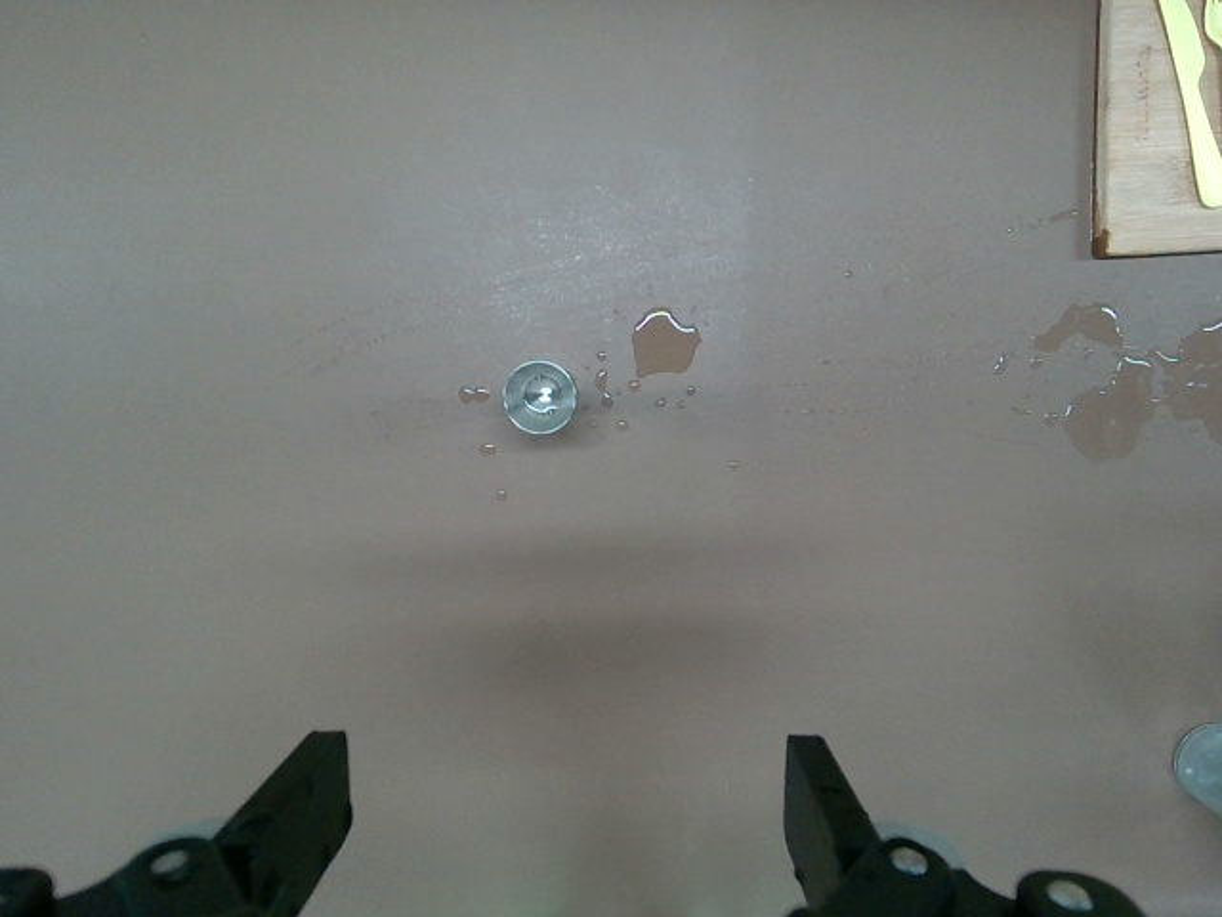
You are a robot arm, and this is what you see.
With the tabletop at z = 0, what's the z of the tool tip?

~45.0 cm

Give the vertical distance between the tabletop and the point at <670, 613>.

~0.0 cm

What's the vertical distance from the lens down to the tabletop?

~60.4 cm

